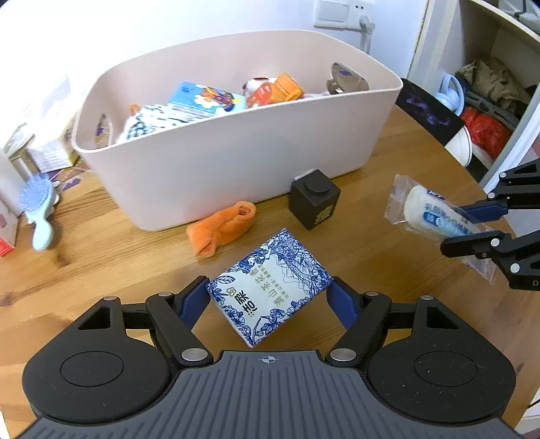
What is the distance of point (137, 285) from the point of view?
0.645 ft

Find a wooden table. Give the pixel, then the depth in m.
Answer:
(84, 243), 0.216 m

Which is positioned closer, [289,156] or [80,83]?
[289,156]

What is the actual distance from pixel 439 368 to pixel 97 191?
0.34 meters

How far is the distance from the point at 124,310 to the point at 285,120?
14.0 centimetres

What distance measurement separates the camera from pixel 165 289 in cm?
19.7

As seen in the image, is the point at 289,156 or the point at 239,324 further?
the point at 289,156

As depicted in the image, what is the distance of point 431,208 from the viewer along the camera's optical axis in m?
0.16

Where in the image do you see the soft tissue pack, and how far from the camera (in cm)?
(270, 287), 13.1 cm

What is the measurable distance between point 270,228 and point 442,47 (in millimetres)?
825

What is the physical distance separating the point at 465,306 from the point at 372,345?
0.702ft

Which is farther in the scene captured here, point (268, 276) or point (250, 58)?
point (250, 58)

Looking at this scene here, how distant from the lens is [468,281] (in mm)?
206

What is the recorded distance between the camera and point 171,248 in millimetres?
219

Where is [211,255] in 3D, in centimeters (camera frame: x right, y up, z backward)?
(-4.9, -2.5, -21.0)

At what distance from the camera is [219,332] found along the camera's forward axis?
180mm

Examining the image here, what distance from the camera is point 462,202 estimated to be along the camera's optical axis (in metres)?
0.27

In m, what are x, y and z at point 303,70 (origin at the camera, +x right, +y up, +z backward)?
(0.048, 0.218, -0.304)

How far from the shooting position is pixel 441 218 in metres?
0.16
